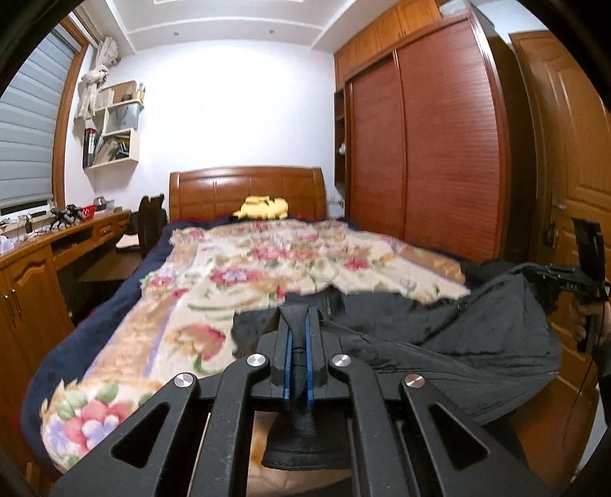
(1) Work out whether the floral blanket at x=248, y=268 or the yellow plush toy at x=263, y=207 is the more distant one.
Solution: the yellow plush toy
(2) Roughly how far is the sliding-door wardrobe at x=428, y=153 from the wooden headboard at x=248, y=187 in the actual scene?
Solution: ~144.1 cm
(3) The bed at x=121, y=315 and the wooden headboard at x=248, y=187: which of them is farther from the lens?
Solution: the wooden headboard
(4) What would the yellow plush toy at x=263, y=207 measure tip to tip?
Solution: ~38.7 cm
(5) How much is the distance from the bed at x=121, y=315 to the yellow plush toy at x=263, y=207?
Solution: ~144.8 cm
